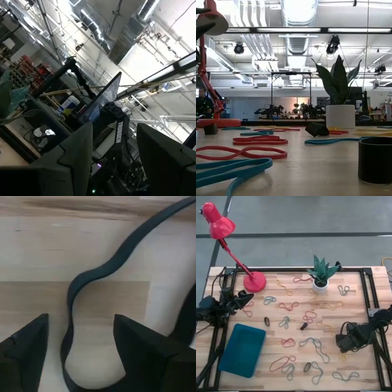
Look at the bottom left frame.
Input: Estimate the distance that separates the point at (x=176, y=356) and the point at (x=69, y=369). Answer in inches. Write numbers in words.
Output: Three inches.
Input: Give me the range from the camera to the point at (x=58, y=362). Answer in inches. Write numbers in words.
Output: Four inches.
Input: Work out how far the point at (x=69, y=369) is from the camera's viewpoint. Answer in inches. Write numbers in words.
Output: Five inches.
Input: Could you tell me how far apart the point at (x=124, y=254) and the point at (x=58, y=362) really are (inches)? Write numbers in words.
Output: Three inches.
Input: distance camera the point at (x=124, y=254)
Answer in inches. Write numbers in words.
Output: Four inches.
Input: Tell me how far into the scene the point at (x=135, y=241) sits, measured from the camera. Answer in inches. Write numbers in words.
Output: Four inches.
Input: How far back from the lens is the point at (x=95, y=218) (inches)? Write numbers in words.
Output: Four inches.
